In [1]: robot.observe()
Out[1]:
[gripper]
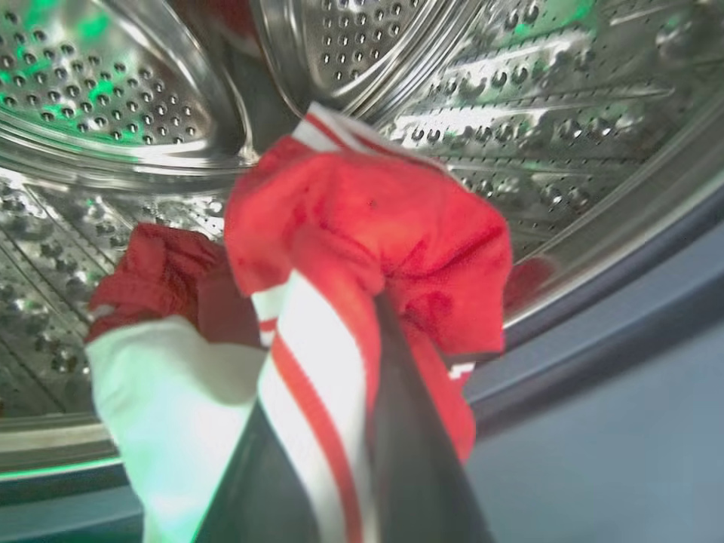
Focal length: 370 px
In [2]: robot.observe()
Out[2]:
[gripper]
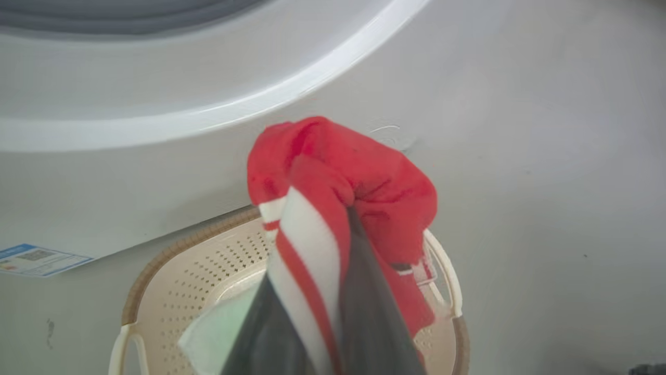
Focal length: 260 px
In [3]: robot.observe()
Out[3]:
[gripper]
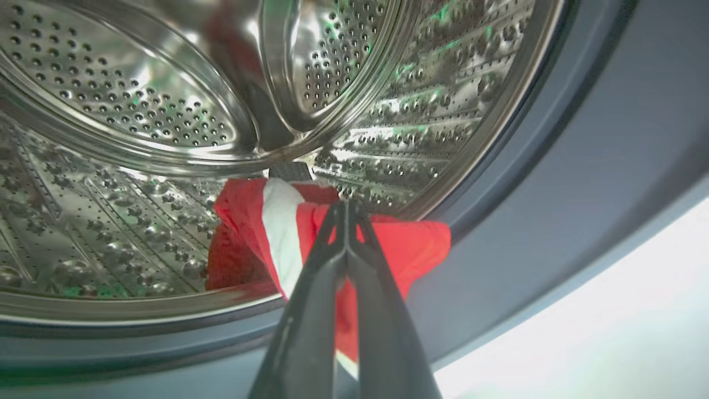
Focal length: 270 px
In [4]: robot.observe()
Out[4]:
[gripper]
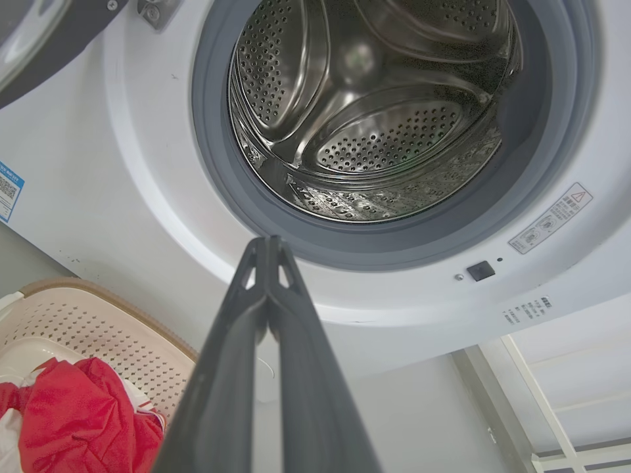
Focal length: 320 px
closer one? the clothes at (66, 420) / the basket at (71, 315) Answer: Of the two, the clothes at (66, 420) and the basket at (71, 315), the one nearest the camera is the clothes.
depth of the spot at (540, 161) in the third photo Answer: The camera's distance to the spot at (540, 161) in the third photo comes out to 0.147 m.
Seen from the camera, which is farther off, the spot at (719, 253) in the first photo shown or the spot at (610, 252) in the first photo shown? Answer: In terms of distance to the camera, between the spot at (719, 253) in the first photo shown and the spot at (610, 252) in the first photo shown the larger belongs to the spot at (610, 252) in the first photo shown.
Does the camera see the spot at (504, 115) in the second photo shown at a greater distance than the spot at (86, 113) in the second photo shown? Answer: Yes.
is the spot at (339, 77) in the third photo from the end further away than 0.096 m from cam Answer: Yes.
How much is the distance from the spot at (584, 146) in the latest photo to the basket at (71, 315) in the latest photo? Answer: Measured in 3D, the distance from the spot at (584, 146) in the latest photo to the basket at (71, 315) in the latest photo is 0.573 m.
